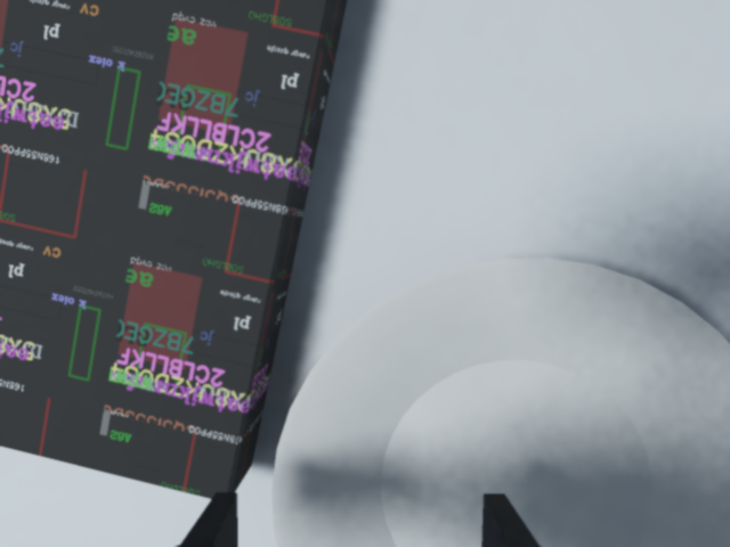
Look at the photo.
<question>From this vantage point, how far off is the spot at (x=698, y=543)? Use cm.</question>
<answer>Roughly 17.4 cm</answer>
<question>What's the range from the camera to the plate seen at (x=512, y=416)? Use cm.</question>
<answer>Roughly 18.1 cm</answer>
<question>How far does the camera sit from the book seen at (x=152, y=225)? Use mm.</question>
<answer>Roughly 160 mm</answer>
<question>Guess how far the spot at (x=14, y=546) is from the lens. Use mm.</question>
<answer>Roughly 203 mm</answer>
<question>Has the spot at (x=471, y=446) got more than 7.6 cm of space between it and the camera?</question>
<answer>Yes</answer>
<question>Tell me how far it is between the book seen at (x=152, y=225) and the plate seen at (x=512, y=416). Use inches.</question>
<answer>Roughly 5.5 in</answer>
